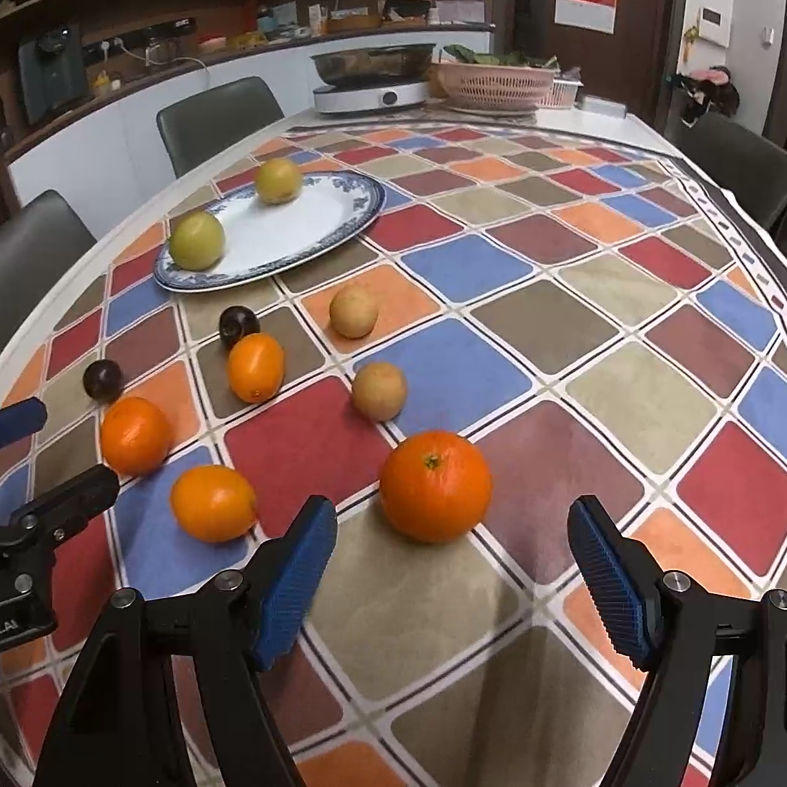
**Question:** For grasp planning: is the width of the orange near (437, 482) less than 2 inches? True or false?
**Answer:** true

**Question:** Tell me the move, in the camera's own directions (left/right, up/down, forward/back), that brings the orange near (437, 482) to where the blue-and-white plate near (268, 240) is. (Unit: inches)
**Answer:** left by 5.7 inches; up by 6.0 inches; forward by 6.2 inches

